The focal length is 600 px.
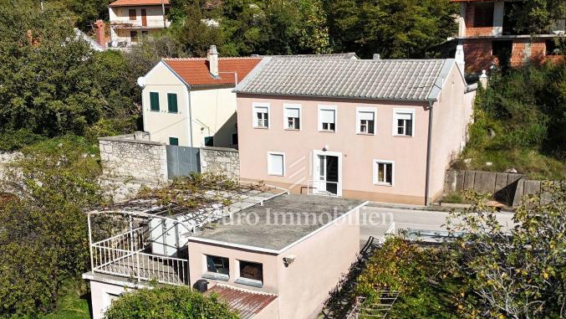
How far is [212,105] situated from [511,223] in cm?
1768

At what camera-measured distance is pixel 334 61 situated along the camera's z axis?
93.9 feet

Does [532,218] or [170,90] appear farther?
[170,90]

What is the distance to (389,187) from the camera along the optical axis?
1031 inches

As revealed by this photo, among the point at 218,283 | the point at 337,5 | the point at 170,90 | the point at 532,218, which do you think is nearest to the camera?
the point at 532,218

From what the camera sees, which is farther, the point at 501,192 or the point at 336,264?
the point at 501,192

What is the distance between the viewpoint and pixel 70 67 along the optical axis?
3636cm

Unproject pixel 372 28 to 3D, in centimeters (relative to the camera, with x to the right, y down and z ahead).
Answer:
(578, -838, 3915)

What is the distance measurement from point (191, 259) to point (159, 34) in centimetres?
3970

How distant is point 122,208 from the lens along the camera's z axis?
17819 mm

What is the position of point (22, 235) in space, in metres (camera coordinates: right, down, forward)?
(-8.08, 2.37, 18.84)

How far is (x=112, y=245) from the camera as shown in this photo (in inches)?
708

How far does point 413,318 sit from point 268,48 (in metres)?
35.4

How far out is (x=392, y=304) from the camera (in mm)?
16395

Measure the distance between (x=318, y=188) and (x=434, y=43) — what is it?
17.5 meters

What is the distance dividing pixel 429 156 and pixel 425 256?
771cm

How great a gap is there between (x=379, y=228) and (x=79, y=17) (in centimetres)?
5762

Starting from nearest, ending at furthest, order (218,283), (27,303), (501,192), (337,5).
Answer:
1. (218,283)
2. (27,303)
3. (501,192)
4. (337,5)

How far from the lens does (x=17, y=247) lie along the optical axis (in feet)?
59.4

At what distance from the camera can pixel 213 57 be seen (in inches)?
1337

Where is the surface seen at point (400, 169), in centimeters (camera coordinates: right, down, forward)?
(507, 44, 2579)

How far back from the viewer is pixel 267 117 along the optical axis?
2848 centimetres
